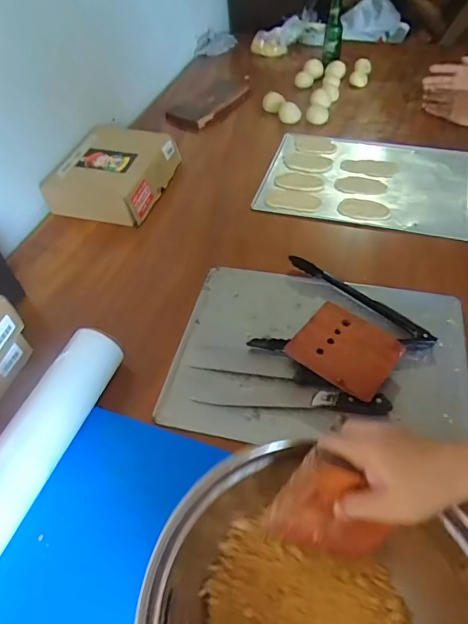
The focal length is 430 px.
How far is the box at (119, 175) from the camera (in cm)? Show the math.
Edge pixels: (46, 176), (172, 176)
Actual size: about 29.4 cm
Size in pixels = 172 - 46 = 126 px
Distance = focal length * actual size / size in pixels = 430 * 29.4 / 126 = 100.3 cm
